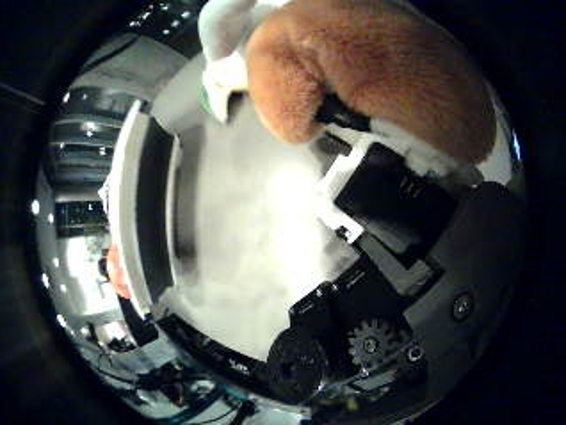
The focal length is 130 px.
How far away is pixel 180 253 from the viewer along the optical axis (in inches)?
8.90

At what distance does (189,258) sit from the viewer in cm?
21.4

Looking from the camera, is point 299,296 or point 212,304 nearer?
point 299,296

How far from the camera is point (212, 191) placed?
0.182m

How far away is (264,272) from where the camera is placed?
15.6 centimetres

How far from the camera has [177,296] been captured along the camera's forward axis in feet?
0.849

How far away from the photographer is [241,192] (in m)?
0.164

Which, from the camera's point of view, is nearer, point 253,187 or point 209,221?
point 253,187

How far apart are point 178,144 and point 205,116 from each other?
78mm

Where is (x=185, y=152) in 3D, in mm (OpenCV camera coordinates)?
(-188, -118, 209)

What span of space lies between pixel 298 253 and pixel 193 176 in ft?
0.691

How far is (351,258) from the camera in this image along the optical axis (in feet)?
0.397

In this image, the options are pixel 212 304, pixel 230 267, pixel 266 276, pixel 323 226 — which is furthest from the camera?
pixel 212 304

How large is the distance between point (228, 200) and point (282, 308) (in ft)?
0.522

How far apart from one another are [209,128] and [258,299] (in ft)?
0.915

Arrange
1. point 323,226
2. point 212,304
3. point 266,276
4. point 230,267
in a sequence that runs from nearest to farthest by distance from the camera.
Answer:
point 323,226 < point 266,276 < point 230,267 < point 212,304

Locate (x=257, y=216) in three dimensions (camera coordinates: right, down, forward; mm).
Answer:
(-30, 4, 157)

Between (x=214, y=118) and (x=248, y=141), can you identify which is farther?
(x=214, y=118)

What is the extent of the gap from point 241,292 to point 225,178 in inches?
6.47

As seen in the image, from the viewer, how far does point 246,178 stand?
16.0cm

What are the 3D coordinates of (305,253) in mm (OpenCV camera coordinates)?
(24, 43, 138)

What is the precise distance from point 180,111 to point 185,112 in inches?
1.67

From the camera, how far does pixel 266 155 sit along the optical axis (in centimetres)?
15.0
